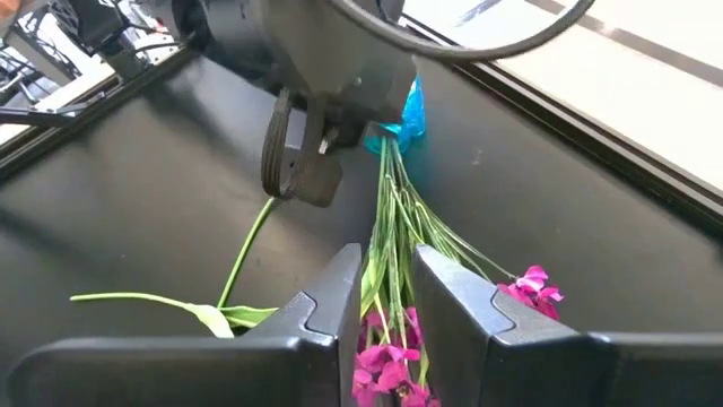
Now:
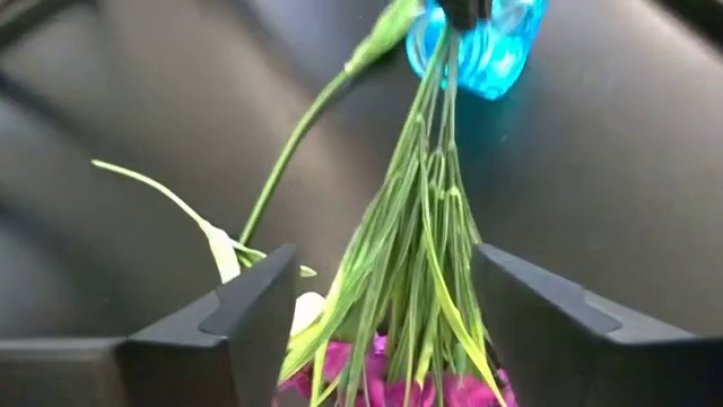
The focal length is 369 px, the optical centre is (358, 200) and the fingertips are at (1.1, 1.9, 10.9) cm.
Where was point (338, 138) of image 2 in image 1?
[289, 223]
